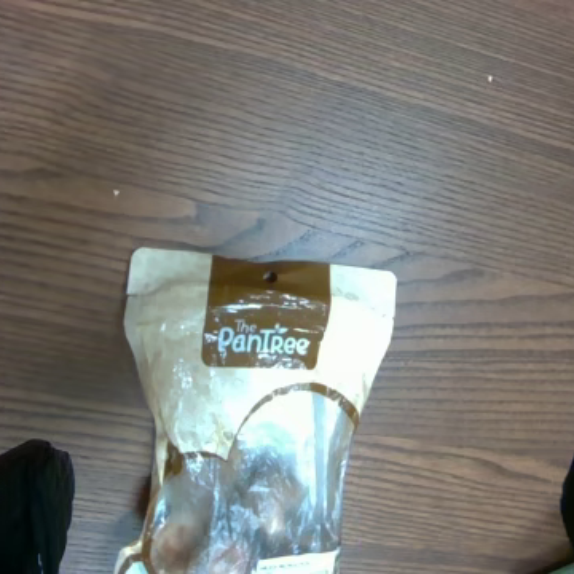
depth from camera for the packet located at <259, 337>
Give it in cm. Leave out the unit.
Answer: 28.8
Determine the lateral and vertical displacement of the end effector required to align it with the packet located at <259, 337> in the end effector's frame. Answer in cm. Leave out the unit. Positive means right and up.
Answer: -2.9, -7.9
